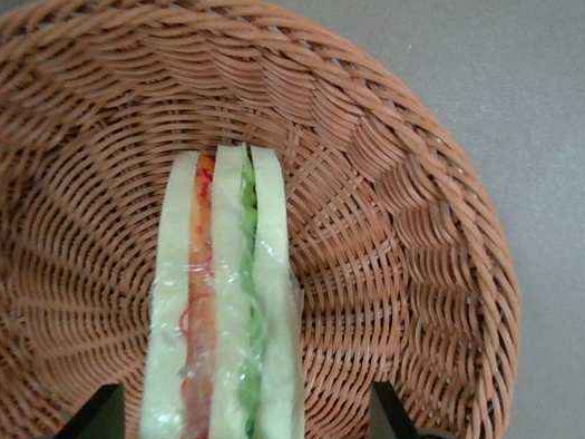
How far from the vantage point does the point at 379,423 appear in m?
0.130

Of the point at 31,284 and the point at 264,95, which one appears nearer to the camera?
the point at 264,95

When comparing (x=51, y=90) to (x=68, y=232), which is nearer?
(x=51, y=90)

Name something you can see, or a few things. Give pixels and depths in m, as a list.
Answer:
- round reddish-brown wicker basket (416, 179): 0.167 m
- sandwich (221, 313): 0.145 m

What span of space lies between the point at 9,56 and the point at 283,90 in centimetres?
10.5

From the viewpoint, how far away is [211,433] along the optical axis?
12.9 cm

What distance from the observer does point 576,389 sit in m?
0.225

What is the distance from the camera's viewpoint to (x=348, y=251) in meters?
0.207

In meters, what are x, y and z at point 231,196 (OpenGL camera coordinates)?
(-0.023, 0.009, -0.168)

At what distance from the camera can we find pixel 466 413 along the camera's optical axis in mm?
180

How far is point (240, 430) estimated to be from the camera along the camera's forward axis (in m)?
0.130

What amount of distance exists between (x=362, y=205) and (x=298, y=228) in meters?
0.033

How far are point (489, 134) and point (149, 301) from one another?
18.9cm

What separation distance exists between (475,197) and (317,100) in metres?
0.072

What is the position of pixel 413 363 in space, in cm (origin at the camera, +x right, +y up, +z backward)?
(6.0, -7.1, -21.1)

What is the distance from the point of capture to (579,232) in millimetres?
206

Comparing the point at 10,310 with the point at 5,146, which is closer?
the point at 5,146

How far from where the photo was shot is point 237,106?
0.650ft
